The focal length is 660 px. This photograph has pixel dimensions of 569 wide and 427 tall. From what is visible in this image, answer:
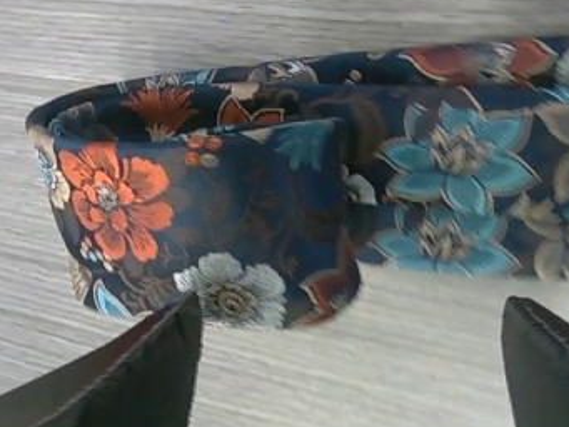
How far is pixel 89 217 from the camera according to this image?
0.528 feet

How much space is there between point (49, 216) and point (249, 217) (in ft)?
0.443

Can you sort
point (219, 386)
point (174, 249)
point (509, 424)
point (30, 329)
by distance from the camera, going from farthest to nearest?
point (30, 329) > point (219, 386) > point (509, 424) > point (174, 249)

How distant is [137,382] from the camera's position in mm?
108

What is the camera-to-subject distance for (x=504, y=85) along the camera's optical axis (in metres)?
0.153

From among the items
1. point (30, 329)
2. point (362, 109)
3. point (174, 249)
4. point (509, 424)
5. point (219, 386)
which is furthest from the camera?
point (30, 329)

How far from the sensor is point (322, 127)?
5.55 inches

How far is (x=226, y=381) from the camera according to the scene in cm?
23.7

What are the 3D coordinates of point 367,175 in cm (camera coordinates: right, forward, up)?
(2.2, 17.4, 1.0)

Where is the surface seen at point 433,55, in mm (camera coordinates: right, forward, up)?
(38, 163, 40)

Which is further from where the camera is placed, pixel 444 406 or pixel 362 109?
pixel 444 406

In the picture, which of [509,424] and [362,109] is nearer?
[362,109]

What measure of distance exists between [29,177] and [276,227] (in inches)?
5.54

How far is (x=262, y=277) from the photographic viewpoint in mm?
143

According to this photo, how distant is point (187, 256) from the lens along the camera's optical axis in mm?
146

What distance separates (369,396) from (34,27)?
0.163 meters

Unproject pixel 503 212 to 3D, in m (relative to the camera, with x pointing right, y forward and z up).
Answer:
(0.055, 0.159, 0.000)

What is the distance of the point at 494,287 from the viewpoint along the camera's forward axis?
181mm

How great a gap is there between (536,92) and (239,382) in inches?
5.69

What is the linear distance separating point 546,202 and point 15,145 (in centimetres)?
18.5

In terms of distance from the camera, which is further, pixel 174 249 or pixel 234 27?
pixel 234 27

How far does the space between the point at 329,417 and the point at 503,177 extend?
110 mm

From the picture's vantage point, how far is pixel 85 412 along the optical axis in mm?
89
